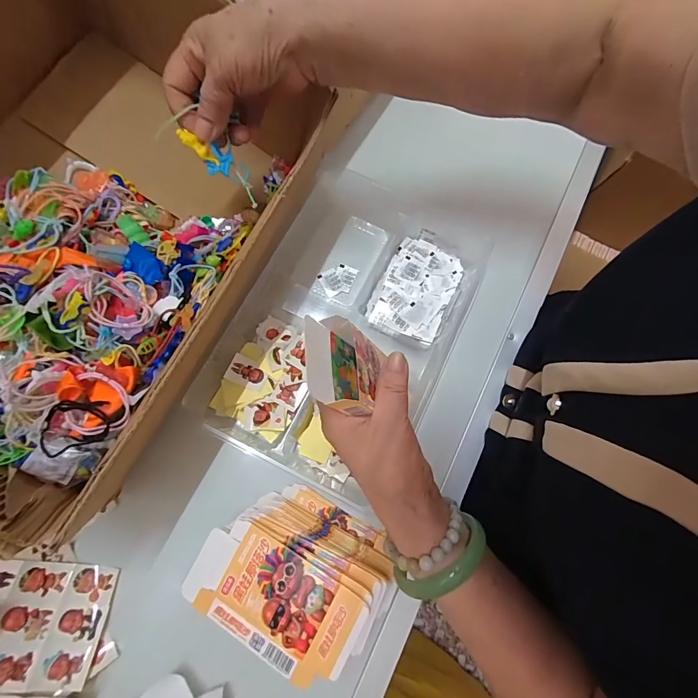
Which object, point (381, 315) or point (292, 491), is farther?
point (381, 315)

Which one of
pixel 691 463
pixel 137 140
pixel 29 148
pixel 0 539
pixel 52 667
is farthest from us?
pixel 137 140

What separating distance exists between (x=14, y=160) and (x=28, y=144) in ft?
0.072

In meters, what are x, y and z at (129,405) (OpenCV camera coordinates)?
(-0.176, 0.045, 0.297)

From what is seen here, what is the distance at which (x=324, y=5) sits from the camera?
252 mm

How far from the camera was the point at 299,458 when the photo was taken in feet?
1.256

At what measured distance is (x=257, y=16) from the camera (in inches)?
10.02

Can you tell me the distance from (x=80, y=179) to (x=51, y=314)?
17.5 centimetres

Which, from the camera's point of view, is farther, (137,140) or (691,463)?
(137,140)

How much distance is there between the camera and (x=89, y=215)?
36.6cm

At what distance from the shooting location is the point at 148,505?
379mm

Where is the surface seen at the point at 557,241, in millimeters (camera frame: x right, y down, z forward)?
(245, -126, 436)

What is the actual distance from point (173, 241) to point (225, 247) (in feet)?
0.175

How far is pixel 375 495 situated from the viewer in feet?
0.829

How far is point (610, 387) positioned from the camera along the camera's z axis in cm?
23.7

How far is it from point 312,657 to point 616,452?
10.66 inches

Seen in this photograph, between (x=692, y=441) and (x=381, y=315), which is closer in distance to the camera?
(x=692, y=441)

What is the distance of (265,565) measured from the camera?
0.313m

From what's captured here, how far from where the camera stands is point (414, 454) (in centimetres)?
25.3

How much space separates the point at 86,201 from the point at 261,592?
402 mm

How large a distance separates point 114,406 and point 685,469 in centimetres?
37.2

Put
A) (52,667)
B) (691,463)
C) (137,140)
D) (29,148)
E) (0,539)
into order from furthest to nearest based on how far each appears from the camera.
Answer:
(137,140), (29,148), (52,667), (0,539), (691,463)

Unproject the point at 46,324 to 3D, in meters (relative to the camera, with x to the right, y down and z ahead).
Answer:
(-0.244, -0.020, 0.299)
